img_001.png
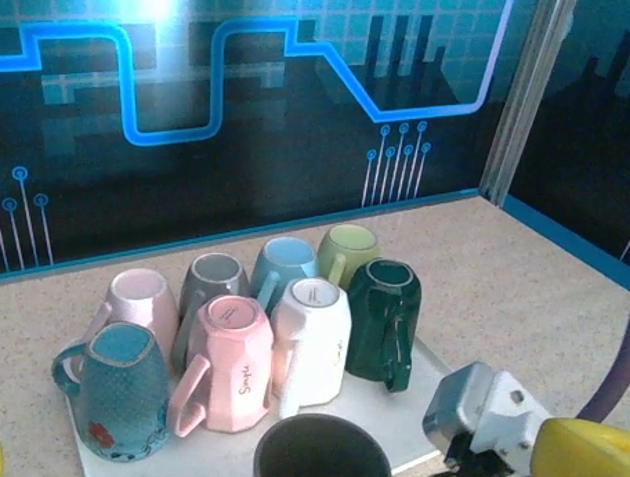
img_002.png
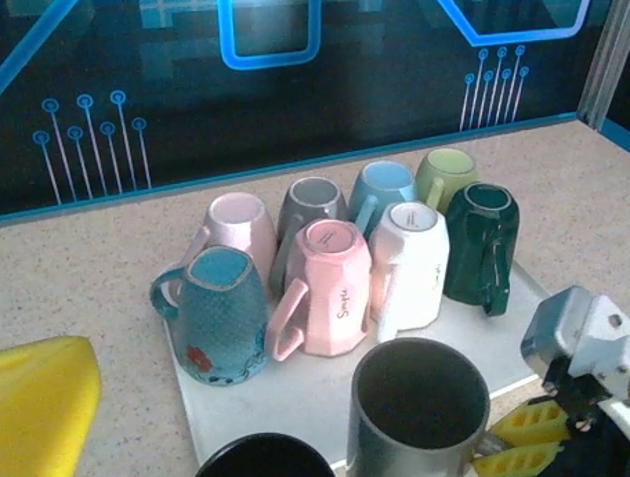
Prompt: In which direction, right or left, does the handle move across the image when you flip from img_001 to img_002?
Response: right

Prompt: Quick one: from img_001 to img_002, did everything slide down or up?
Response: up

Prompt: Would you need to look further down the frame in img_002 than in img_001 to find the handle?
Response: no

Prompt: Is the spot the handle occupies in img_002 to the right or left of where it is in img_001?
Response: right

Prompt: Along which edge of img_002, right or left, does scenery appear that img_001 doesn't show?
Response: left

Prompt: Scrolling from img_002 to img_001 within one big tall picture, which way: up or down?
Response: up

